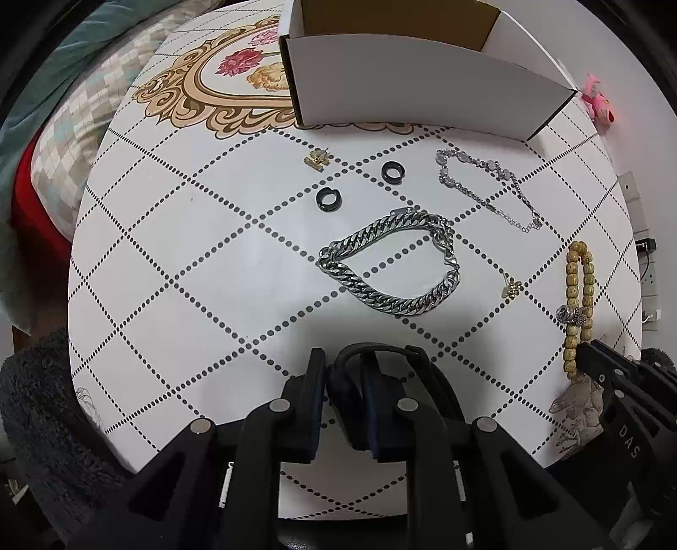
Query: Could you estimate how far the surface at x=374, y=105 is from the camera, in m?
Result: 0.13 m.
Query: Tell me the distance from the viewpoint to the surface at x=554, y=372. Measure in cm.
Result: 13 cm.
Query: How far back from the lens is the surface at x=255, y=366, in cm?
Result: 13 cm.
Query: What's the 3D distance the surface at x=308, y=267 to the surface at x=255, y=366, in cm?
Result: 6 cm.
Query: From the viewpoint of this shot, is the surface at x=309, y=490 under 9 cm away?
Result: No.
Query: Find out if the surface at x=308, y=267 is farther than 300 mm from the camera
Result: No.
